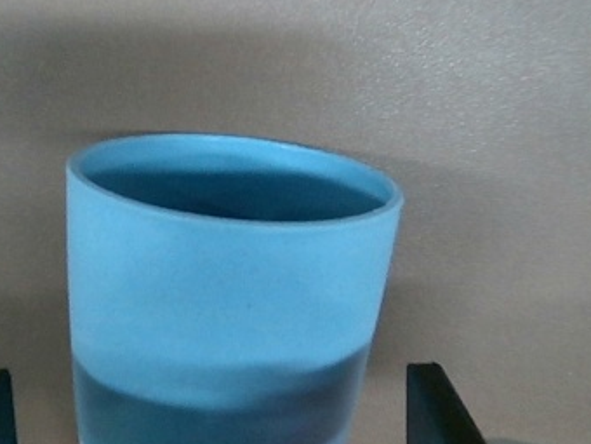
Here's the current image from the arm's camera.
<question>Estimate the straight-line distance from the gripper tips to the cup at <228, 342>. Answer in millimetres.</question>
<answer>Around 32 mm</answer>
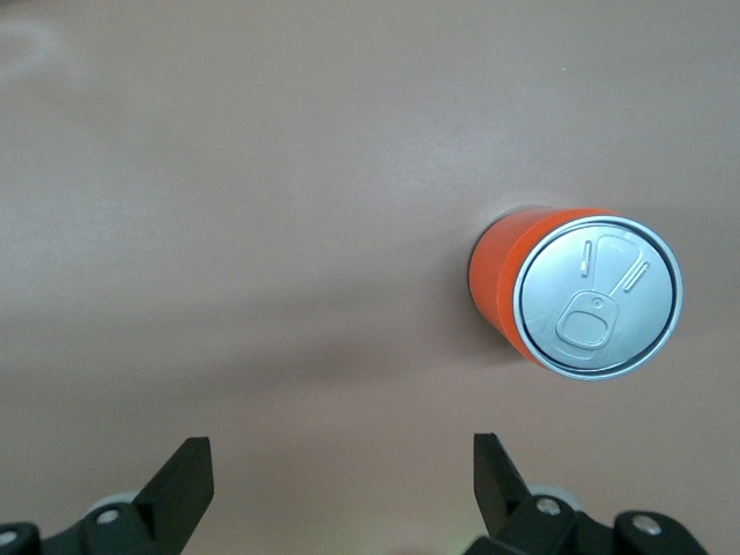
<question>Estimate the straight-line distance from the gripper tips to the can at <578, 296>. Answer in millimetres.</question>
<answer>Around 352 mm</answer>
